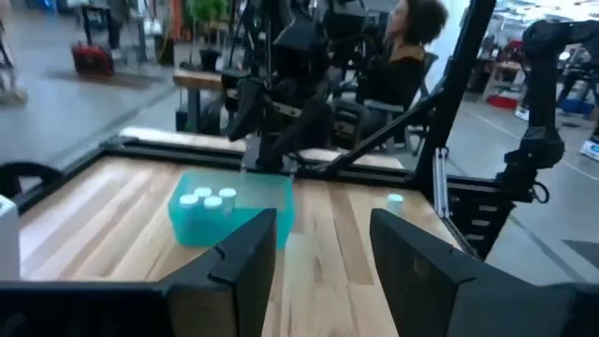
- depth at the spot at <372, 317> (cm): 38
- the spot at <62, 69> range from camera (cm): 447
- the teal bin seen at <229, 211> camera depth (cm): 45
- camera-to-spot at <357, 322> distance (cm): 38
- more distant of the spot at <23, 154> / the spot at <46, 128>: spot at <46, 128>
- estimated 3D distance, the teal bin seen at <229, 211> to the spot at <357, 322> (cm): 23
- direct distance the spot at <372, 317>–the spot at <381, 158> (cm): 52
- closest to lens, the spot at <381, 158> or the spot at <94, 114>: spot at <381, 158>
